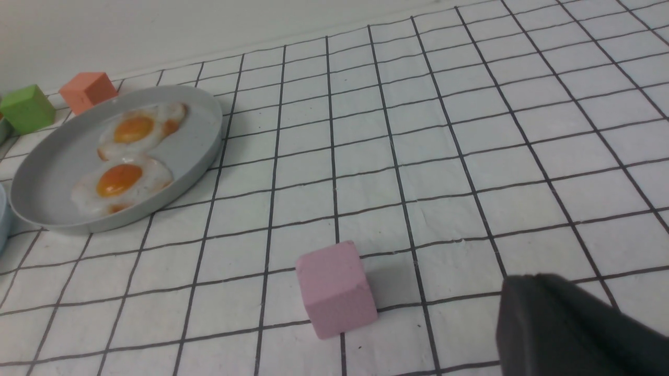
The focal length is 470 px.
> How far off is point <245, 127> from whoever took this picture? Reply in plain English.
Point <245, 127> is at a depth of 0.432 m.
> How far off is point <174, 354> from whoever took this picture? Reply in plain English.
Point <174, 354> is at a depth of 0.277 m.
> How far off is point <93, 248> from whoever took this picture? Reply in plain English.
Point <93, 248> is at a depth of 0.355 m.
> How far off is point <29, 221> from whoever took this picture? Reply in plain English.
Point <29, 221> is at a depth of 0.364 m.
